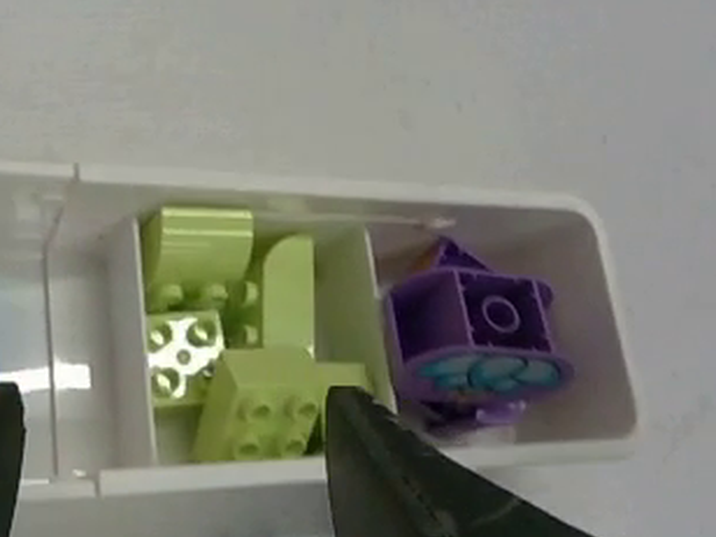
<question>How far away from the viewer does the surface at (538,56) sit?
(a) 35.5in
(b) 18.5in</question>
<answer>b</answer>
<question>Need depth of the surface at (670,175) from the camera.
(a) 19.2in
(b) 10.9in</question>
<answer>a</answer>
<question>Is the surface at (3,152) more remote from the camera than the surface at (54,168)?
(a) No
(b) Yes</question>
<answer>b</answer>
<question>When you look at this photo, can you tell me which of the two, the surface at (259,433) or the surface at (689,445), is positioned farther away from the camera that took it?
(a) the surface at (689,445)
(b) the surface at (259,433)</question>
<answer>a</answer>
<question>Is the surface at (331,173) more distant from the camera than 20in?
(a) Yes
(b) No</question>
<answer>b</answer>
